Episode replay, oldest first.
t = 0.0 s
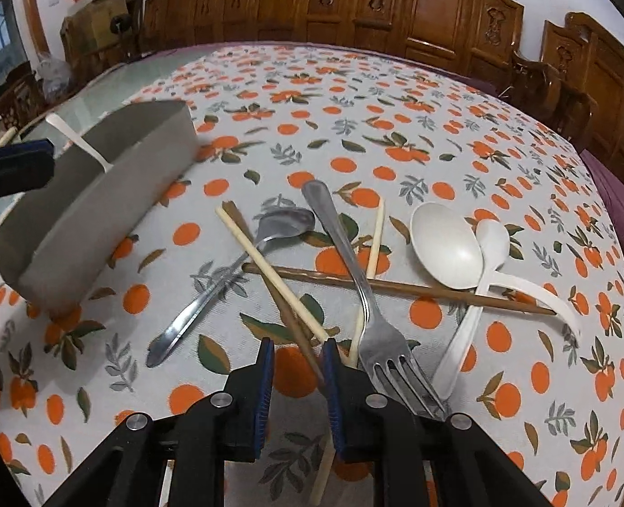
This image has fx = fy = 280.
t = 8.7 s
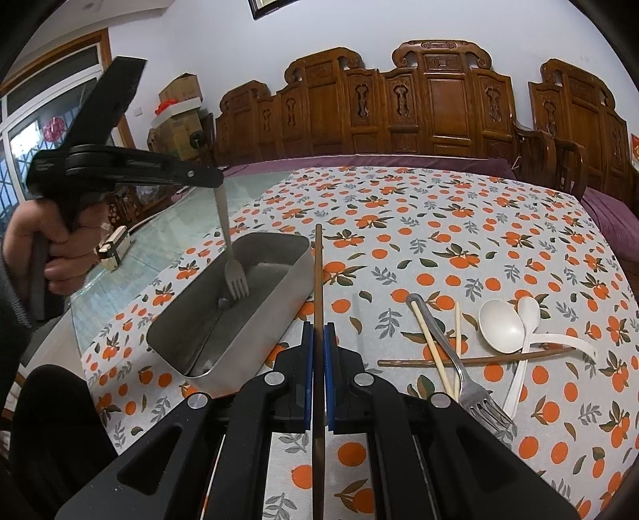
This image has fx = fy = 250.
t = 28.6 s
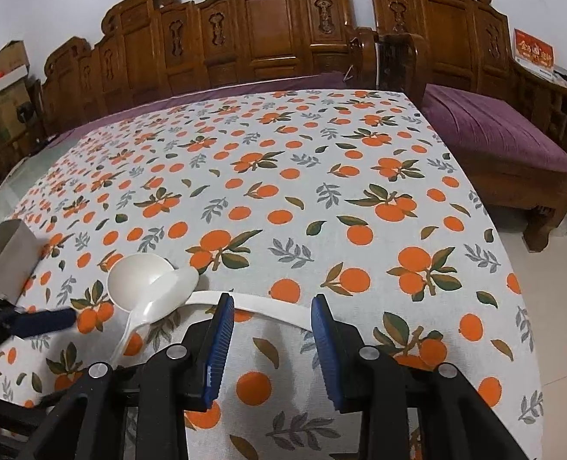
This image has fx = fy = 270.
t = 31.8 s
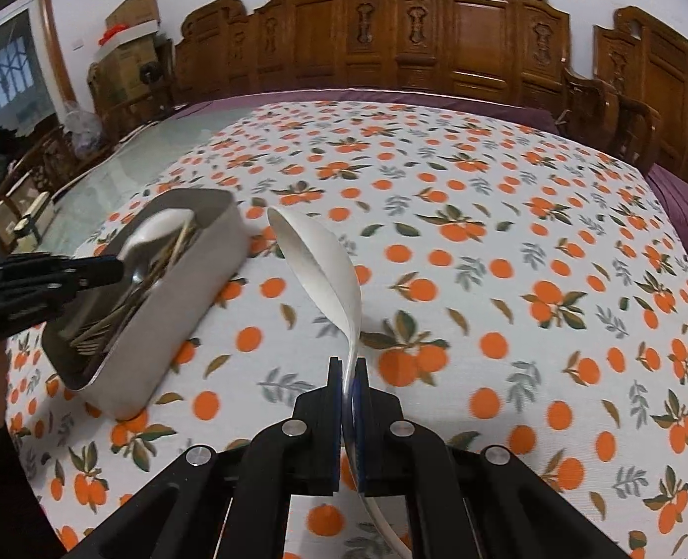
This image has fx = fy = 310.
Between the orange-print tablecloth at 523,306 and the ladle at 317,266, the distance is 160 millimetres.
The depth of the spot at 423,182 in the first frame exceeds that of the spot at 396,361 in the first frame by 90 millimetres.
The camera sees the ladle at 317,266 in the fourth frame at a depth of 142 millimetres.
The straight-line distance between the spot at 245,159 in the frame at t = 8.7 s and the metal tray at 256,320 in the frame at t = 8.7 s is 1800 millimetres.
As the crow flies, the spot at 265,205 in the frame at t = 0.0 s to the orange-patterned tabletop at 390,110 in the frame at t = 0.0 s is 220 millimetres.
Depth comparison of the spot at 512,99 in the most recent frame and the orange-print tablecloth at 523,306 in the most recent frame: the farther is the spot at 512,99 in the most recent frame.
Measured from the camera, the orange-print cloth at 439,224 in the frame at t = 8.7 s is 356 millimetres away.
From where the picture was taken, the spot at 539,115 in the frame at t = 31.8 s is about 781 millimetres away.
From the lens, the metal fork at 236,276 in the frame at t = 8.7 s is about 306 millimetres away.
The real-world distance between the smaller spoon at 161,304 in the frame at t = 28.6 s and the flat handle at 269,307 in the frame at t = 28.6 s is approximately 75 millimetres.
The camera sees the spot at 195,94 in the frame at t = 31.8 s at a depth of 1457 millimetres.
